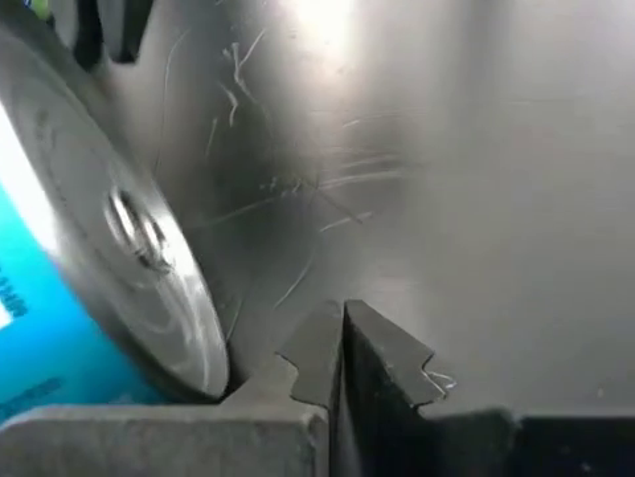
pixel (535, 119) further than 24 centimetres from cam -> no
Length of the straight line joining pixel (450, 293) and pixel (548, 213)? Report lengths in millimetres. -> 39 millimetres
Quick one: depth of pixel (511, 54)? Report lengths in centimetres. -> 16.1 centimetres
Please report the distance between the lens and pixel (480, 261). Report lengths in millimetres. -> 118 millimetres
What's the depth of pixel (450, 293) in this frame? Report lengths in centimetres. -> 11.4 centimetres
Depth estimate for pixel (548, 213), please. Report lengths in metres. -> 0.124 metres
